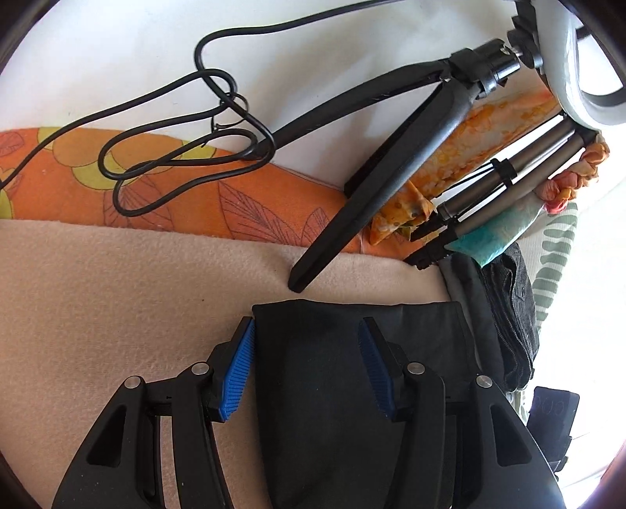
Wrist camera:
[request] How far away does the spot at (487, 360) sit from the point where this was shot in centimeters? Roughly is fine.
[reply] 24 cm.
[request] Determine the distance from the spot at (284, 96) to the spot at (460, 309). Give it in centimeters. Roughly is fine.
[reply] 29 cm.
[request] how far away is the spot at (284, 96) from the camera in this shot
Give it in centimeters. Roughly is fine.
[reply] 15 cm.
[request] The spot at (307, 127) closer than the spot at (301, 178)?
[reply] Yes.
[request] how far apart the spot at (487, 360) and the spot at (304, 164)
Give it in centimeters. Roughly is fine.
[reply] 34 cm.
[request] Compare the depth of the spot at (146, 381) and the spot at (304, 164). Which is farther?
[reply] The spot at (304, 164).
[request] How much distance separates the camera from the spot at (460, 309) in centimeters? Roughly is fine.
[reply] 25 cm.
[request] What is the direct line distance between the spot at (301, 178) and the spot at (146, 381) in centimeters? Roughly is fine.
[reply] 20 cm.
